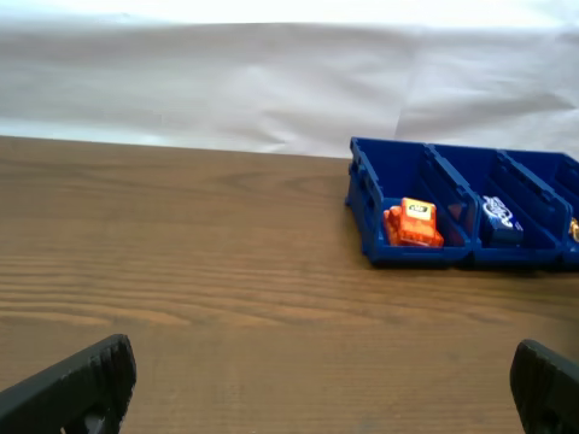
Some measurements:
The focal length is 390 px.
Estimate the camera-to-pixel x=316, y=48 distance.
20.8 inches
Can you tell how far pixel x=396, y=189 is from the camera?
19.9 inches
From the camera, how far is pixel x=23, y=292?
13.3 inches
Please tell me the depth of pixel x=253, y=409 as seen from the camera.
10.3 inches
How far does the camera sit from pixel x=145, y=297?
13.4 inches
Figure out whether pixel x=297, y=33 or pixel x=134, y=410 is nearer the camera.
pixel x=134, y=410
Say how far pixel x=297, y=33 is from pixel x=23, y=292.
16.7 inches
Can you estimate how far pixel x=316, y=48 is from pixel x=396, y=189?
8.7 inches
